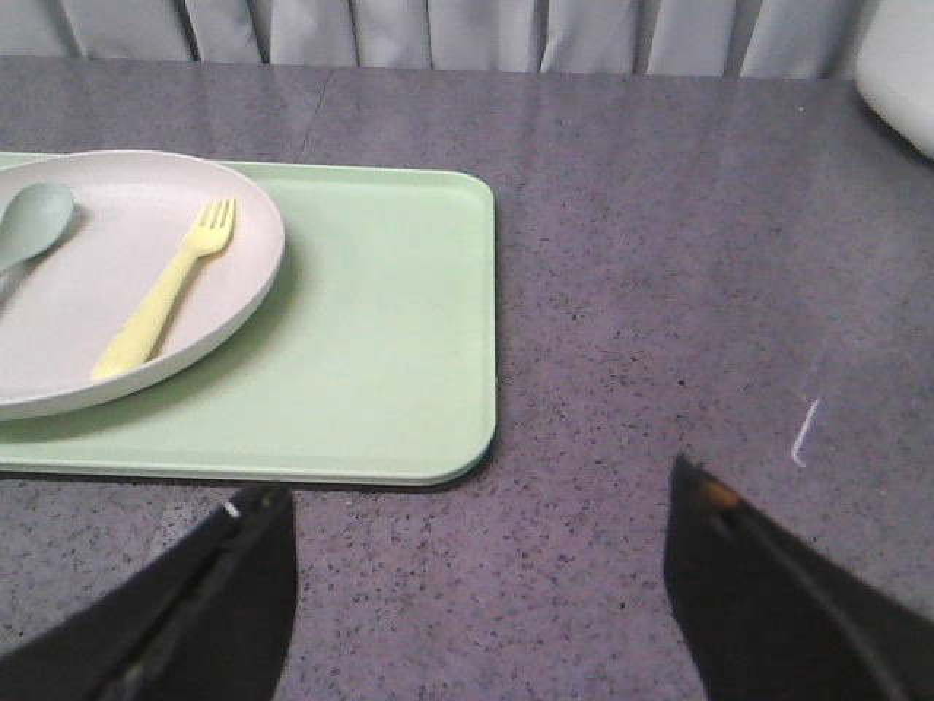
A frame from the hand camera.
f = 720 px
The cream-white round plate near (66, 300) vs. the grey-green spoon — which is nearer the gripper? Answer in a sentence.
The closer one is the cream-white round plate.
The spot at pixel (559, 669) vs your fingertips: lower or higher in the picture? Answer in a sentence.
In the picture, the spot at pixel (559, 669) appears lower than the fingertips.
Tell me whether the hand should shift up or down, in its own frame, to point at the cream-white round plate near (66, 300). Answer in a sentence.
Move the gripper down.
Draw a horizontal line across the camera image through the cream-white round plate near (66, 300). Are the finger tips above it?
No.
